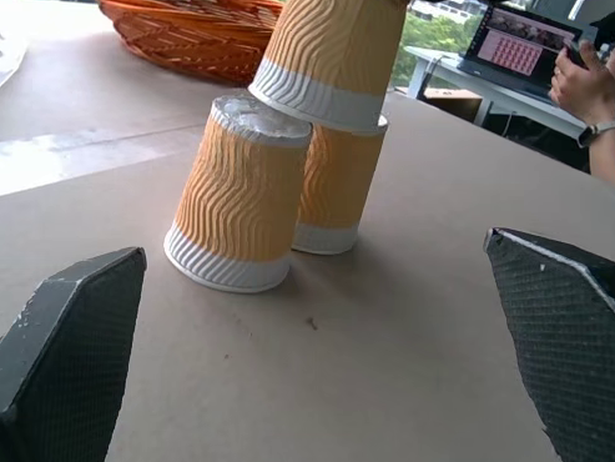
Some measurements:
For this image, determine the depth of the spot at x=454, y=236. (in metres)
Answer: 0.388
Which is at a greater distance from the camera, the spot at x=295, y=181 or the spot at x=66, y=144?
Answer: spot at x=66, y=144
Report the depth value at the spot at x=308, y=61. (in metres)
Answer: 0.243
